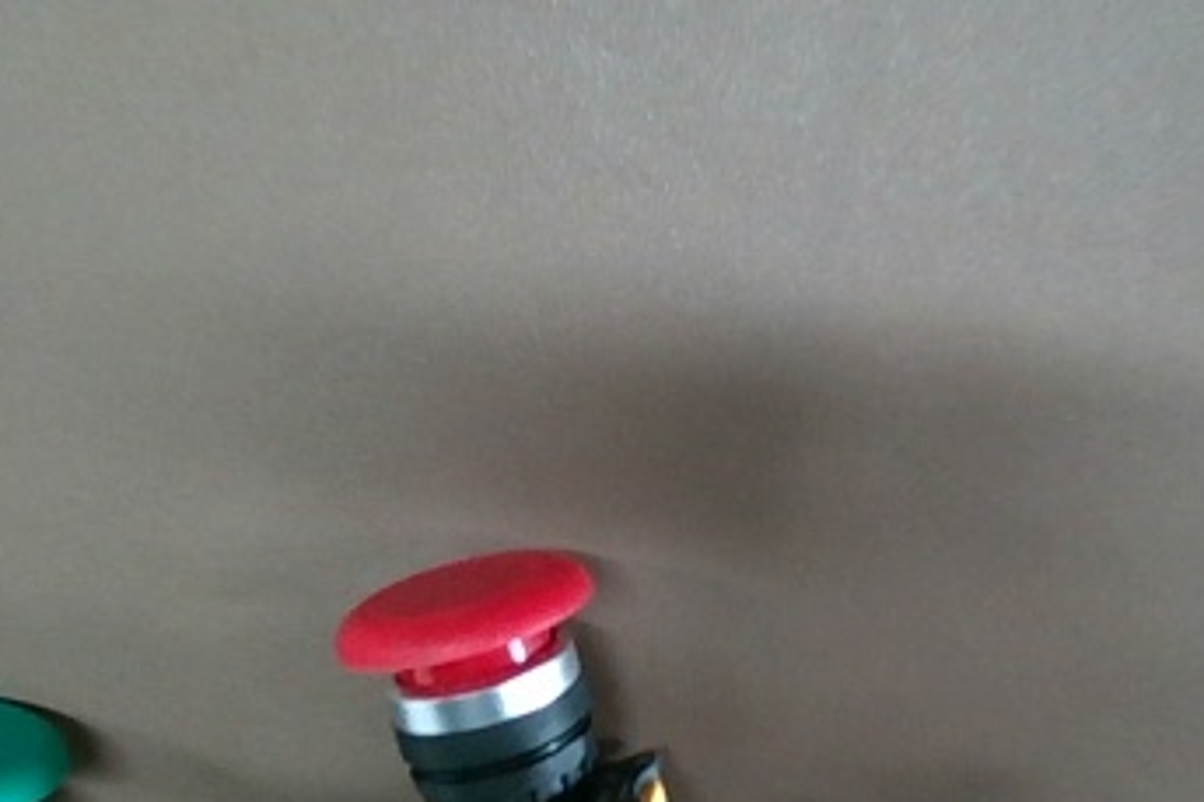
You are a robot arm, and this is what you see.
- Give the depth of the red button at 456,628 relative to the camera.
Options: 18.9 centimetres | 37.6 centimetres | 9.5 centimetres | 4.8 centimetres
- 18.9 centimetres
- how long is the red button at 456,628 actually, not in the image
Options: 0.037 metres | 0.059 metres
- 0.037 metres
